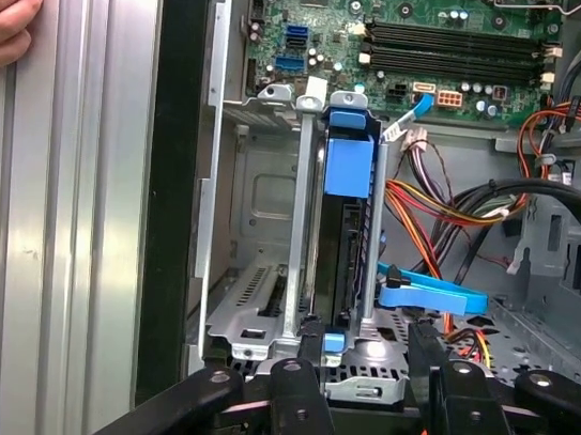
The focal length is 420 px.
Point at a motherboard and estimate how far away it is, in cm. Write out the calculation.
Location: (383, 10)
Endpoints: (251, 12), (560, 24)
Apparent span = sqrt((560 - 251)**2 + (24 - 12)**2) = 309 px
Actual span ~ 24.5 cm
Distance = focal length * actual span / apparent span = 420 * 24.5 / 309 = 33.3 cm
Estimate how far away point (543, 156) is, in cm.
31.3
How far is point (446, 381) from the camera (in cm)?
10.0
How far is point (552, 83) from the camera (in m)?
0.34
